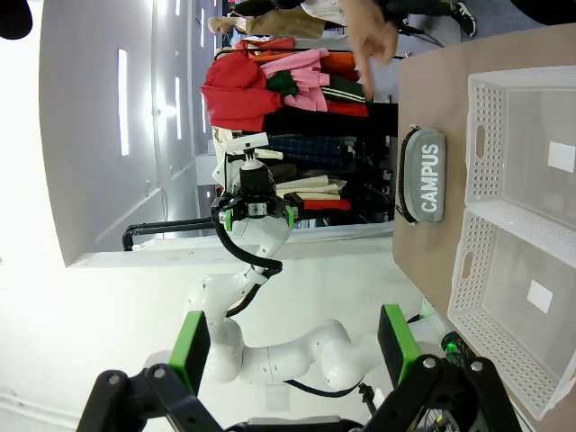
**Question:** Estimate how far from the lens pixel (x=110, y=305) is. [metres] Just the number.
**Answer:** 1.84

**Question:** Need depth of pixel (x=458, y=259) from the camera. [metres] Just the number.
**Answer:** 0.50

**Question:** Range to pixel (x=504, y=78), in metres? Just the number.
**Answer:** 0.36

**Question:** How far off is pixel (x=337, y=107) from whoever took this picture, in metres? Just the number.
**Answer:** 1.70

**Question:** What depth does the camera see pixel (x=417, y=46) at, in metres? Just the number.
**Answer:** 2.04

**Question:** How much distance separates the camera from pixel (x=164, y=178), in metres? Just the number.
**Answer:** 4.01

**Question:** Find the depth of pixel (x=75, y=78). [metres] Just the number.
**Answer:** 1.82

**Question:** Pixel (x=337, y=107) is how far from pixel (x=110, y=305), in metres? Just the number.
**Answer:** 1.84

